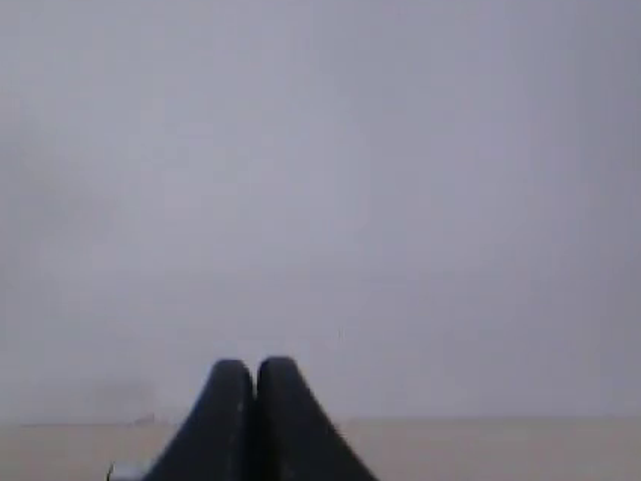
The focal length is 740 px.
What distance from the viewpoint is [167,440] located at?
753 millimetres

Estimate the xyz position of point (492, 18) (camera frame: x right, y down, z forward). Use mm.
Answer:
(144, -187, 640)

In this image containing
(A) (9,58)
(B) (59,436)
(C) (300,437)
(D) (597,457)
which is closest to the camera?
(C) (300,437)

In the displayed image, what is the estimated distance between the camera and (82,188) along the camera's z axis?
0.70 metres

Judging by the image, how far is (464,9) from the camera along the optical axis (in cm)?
63.8

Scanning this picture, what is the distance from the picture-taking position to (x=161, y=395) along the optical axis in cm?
77.9

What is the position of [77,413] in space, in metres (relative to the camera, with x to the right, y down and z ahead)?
(-0.260, 0.185, 0.790)

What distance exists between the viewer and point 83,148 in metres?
0.69

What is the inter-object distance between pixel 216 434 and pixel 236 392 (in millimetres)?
12

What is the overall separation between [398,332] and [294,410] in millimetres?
654

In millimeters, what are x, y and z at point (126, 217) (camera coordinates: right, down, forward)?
(-188, -23, 711)

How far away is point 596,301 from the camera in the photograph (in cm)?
72.5

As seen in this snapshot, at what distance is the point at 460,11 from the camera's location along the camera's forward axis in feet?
2.10

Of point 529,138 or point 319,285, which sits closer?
point 529,138

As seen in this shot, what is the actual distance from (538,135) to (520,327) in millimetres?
187

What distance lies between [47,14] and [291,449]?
648 millimetres

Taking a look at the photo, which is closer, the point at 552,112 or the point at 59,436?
the point at 552,112

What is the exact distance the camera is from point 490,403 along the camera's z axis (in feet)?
2.52

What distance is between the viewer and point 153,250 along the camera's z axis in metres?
0.72

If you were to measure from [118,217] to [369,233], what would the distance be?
0.796 ft

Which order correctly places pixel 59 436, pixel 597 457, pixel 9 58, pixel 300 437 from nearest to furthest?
pixel 300 437, pixel 9 58, pixel 597 457, pixel 59 436

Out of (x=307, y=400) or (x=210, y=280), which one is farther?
(x=210, y=280)

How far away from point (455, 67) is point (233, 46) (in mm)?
195
